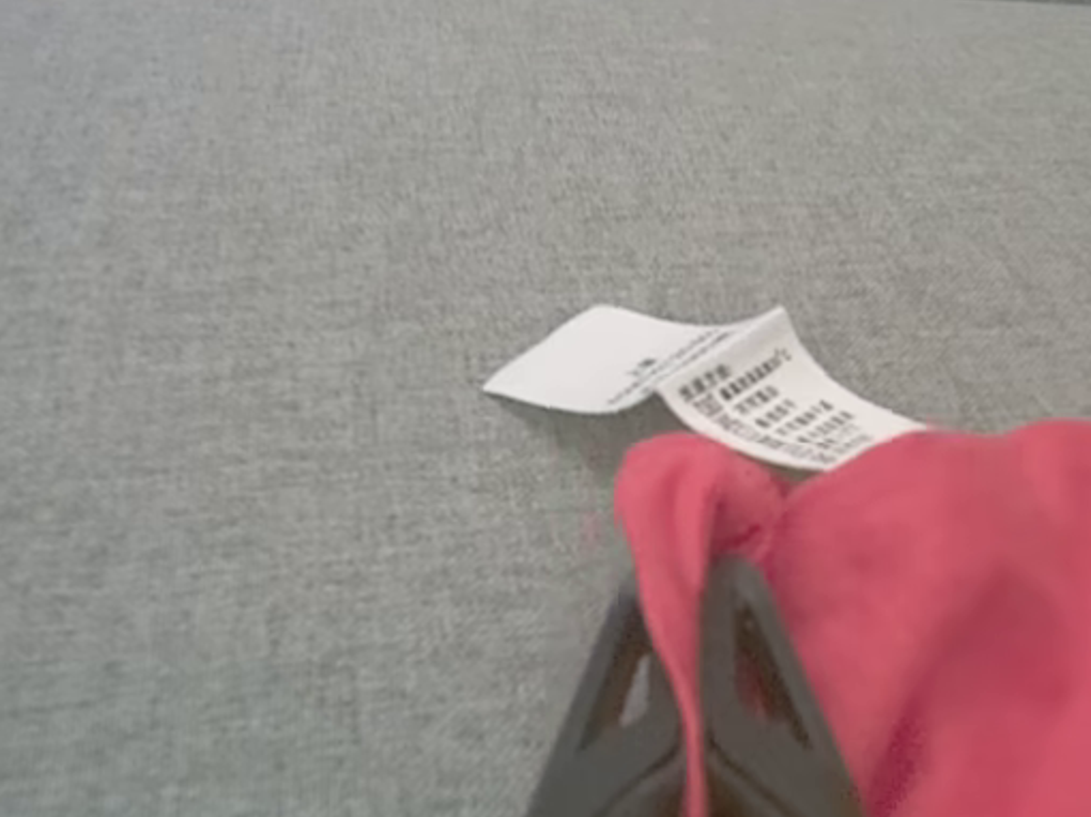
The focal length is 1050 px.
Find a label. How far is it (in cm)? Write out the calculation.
Position in the image: (739, 377)
Edge pixels: (555, 331), (906, 418)
Span in the image = sqrt((906 - 555)^2 + (418 - 331)^2) = 362 px
Real span ≈ 5.0 cm
Depth = focal length * real span / span in the image = 1050 * 5.0 / 362 = 14.5 cm
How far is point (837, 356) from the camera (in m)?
0.153
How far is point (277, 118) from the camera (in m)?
0.181
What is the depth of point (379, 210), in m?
0.164
